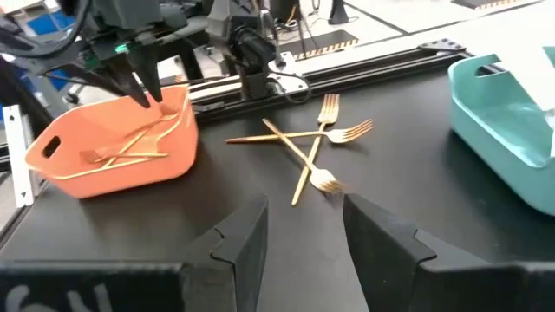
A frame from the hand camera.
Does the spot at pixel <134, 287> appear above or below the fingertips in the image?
The spot at pixel <134, 287> appears below the fingertips in the image.
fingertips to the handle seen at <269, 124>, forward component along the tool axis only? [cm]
It's 34.9 cm.
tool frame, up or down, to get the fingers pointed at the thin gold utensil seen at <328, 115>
Move the gripper down.
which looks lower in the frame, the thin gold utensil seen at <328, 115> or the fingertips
The fingertips are lower in the frame.
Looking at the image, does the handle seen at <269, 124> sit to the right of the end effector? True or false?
false
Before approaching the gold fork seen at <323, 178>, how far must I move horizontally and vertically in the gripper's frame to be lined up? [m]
It's 0.039 m to the right and 0.090 m down.
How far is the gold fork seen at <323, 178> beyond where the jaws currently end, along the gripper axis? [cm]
Still 21.6 cm.
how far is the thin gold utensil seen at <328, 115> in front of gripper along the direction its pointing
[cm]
Approximately 34.2 cm.
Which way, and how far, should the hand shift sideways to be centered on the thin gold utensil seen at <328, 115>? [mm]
About 62 mm to the right, I think.
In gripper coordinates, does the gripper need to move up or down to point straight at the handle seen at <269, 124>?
In the tool frame, pointing straight at the handle seen at <269, 124> requires the gripper to move down.
